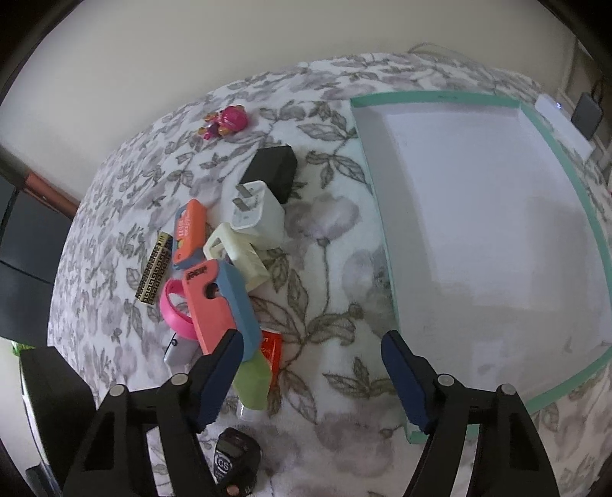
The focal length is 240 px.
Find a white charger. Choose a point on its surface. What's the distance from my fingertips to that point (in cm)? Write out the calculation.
Where the fingertips would meet: at (312, 334), depth ≈ 12.9 cm
White charger: at (258, 218), depth ≈ 16.2 cm
Forward = object depth - fingertip depth = 16.2 - 12.9 = 3.3 cm
Right of the fingertips ≈ -3.8 cm
Down from the fingertips ≈ -7.3 cm
Distance = √(forward² + right² + down²) = √(3.3² + (-3.8)² + (-7.3)²) = 8.9 cm
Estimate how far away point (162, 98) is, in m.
0.39
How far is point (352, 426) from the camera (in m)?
0.14
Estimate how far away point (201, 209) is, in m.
0.23
